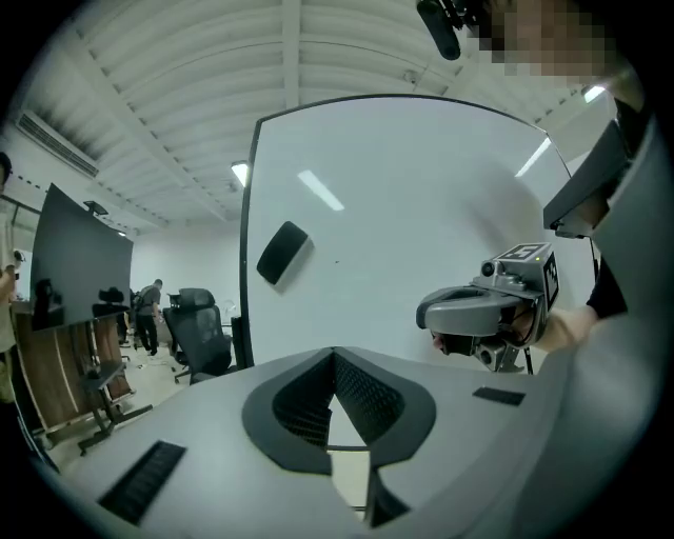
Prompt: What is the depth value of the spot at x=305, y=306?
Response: 287 mm.

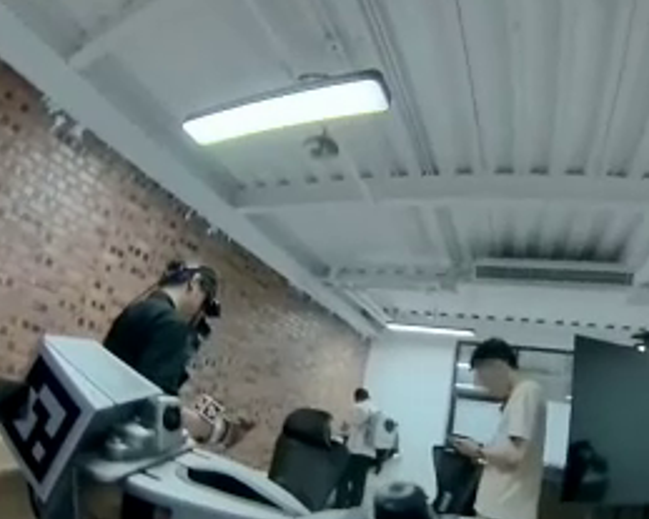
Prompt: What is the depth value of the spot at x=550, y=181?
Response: 2204 mm.

